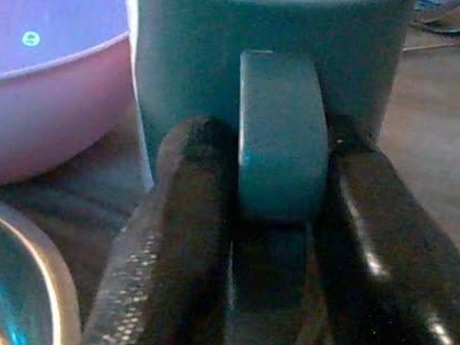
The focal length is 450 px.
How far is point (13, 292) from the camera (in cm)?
12.4
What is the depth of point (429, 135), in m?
0.236
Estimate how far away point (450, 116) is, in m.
0.251
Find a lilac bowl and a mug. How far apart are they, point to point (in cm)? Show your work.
Lilac bowl: at (32, 99), depth: about 14.9 cm
Mug: at (265, 32), depth: about 9.0 cm
Gap in the image plane: about 7.6 cm
Depth gap = 14.9 - 9.0 = 5.9 cm
Distance = sqrt(gap in the image plane^2 + depth gap^2) = sqrt(7.6^2 + 5.9^2) = 9.6 cm
